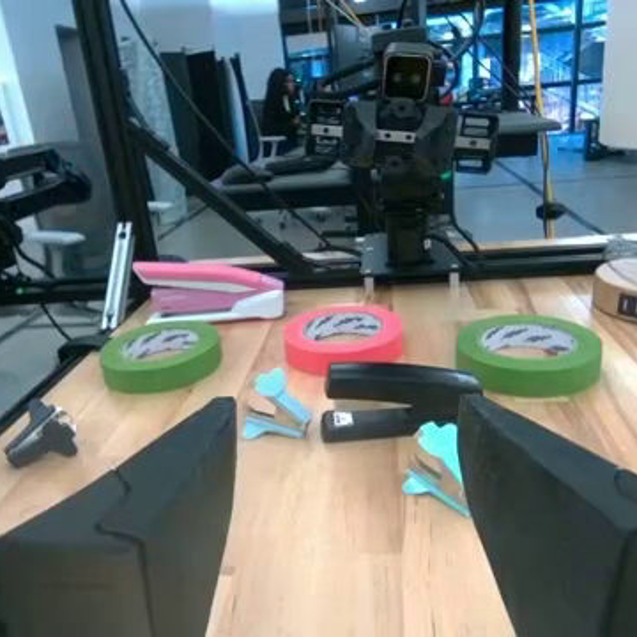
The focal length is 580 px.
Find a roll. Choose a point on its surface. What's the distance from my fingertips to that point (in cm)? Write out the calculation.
Where the fingertips would meet: pixel (353, 420), depth ≈ 10.9 cm
Roll: pixel (560, 374), depth ≈ 45.1 cm
Ahead = object depth − fingertip depth = 45.1 − 10.9 = 34.2 cm
Right of the fingertips ≈ 19.6 cm
Down from the fingertips ≈ 2.3 cm
Distance = √(ahead² + right² + down²) = √(34.2² + 19.6² + 2.3²) = 39.5 cm
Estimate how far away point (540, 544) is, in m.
0.08
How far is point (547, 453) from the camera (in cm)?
8.0
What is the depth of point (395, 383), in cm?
41.2
